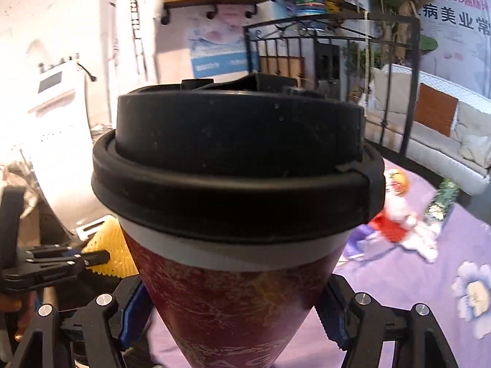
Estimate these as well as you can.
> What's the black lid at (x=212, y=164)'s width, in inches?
1.0 in
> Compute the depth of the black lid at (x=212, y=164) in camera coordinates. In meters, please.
0.039 m
